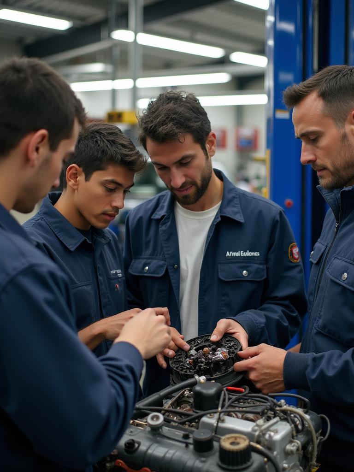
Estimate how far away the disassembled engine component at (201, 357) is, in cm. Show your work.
Edge pixels: (169, 360), (240, 360)
Physical size ≈ 19.5 cm
Apparent size = 240 − 169 = 71 px
Focal length ≈ 490 px
Depth = focal length × physical size ÷ apparent size = 490 × 19.5 ÷ 71 = 134.6 cm
